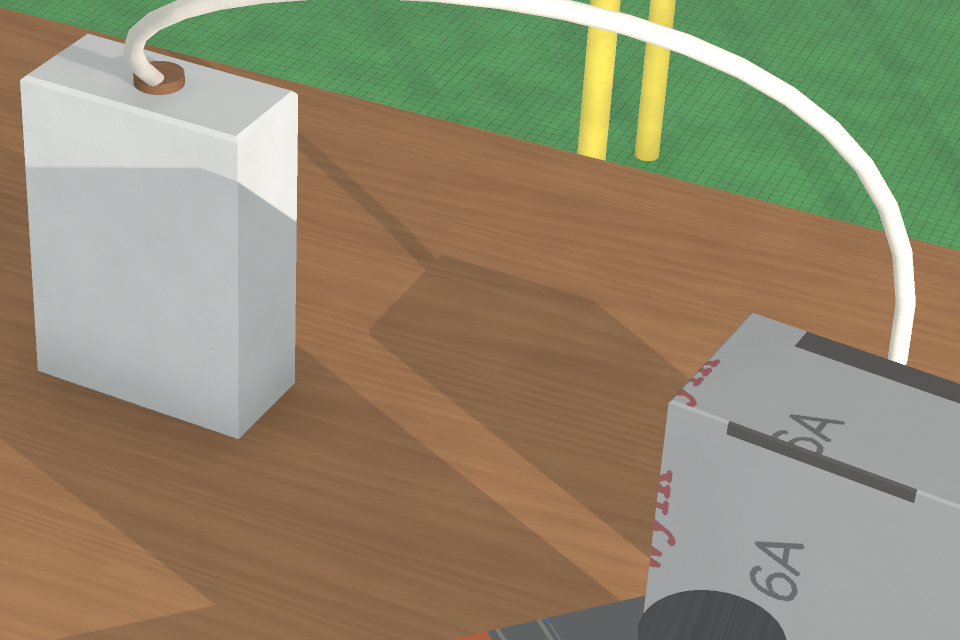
Which of these two is further from the camera: pixel (11, 83), pixel (805, 394)?
=> pixel (11, 83)
Camera-to-pixel (596, 67) range, in feet? Leave out the unit.
=> 7.3
is pixel (34, 48) behind pixel (655, 72) depth-wise
Yes or no?
=> No.
